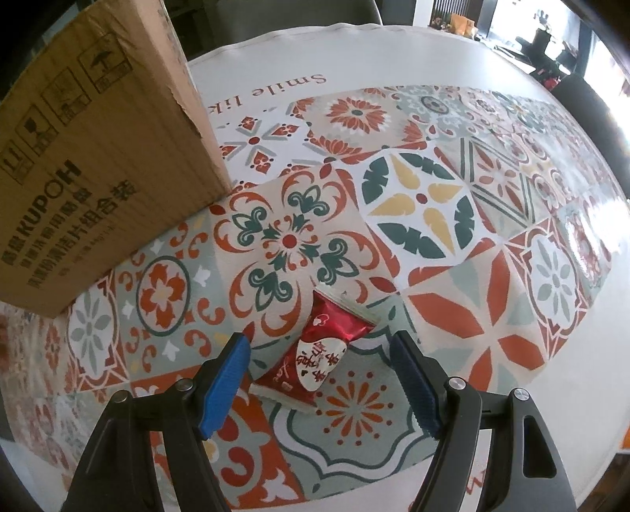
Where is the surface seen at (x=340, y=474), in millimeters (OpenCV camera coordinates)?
(12, 112, 98)

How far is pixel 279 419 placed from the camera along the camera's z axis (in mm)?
110

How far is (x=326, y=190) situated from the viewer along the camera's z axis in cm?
15.1

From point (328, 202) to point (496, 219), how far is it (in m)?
0.126

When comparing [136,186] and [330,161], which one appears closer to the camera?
[136,186]

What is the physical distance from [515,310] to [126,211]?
0.254 m

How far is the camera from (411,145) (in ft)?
0.536

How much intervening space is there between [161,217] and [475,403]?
188 millimetres

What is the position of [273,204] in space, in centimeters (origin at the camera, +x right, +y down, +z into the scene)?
(-2.9, -4.3, 14.9)

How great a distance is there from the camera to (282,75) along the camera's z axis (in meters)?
0.208

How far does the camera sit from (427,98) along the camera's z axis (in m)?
0.187

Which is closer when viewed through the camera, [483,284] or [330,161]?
[483,284]

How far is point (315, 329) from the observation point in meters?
0.107

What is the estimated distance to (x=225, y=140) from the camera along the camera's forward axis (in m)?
0.174

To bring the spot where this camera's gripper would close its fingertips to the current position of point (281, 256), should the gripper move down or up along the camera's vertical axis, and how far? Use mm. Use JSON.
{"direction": "up", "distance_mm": 45}

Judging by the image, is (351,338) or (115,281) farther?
(115,281)

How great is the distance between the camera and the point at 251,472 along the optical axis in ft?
0.326

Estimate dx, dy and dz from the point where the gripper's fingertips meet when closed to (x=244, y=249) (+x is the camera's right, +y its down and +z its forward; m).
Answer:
(-0.046, -0.049, 0.011)

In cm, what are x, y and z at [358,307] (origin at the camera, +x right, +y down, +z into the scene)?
(2.0, 1.8, 11.9)

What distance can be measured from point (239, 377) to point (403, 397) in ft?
0.277

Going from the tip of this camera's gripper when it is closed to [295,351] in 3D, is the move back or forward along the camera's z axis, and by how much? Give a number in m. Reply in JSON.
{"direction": "back", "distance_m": 0.025}

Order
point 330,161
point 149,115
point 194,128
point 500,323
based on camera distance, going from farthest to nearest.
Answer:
point 330,161
point 500,323
point 194,128
point 149,115

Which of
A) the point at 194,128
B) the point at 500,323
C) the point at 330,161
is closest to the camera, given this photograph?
the point at 194,128

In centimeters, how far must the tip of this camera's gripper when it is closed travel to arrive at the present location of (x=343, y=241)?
5.6

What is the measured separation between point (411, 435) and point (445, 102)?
0.975 feet

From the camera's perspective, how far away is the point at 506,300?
123 mm

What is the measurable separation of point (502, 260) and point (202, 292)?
19.6 centimetres
